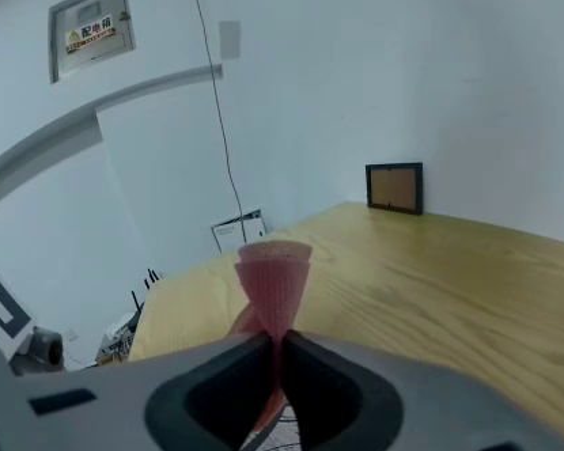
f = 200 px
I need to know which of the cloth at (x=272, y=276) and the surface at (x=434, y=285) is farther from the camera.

The surface at (x=434, y=285).

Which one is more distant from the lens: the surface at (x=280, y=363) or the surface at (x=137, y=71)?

The surface at (x=137, y=71).

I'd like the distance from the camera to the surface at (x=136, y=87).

Approx. 74.9 cm.

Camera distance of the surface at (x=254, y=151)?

Approx. 104.8 cm.

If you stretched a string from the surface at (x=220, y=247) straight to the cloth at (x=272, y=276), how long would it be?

Approx. 105.0 cm.

